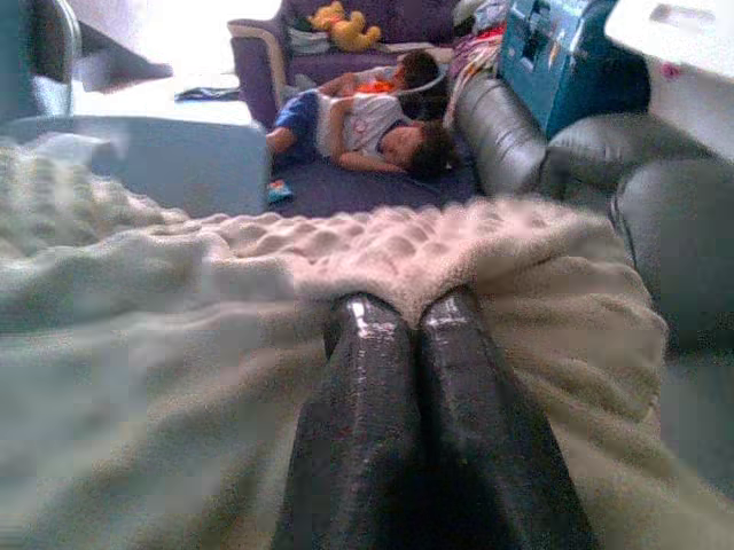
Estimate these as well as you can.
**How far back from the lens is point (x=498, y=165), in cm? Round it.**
104cm.

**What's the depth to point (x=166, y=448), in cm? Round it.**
8cm.

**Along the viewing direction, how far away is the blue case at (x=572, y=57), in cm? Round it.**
84cm.

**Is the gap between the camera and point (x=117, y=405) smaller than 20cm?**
Yes.

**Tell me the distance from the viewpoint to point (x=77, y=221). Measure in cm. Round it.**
17cm.

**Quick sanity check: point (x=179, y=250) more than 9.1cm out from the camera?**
Yes.

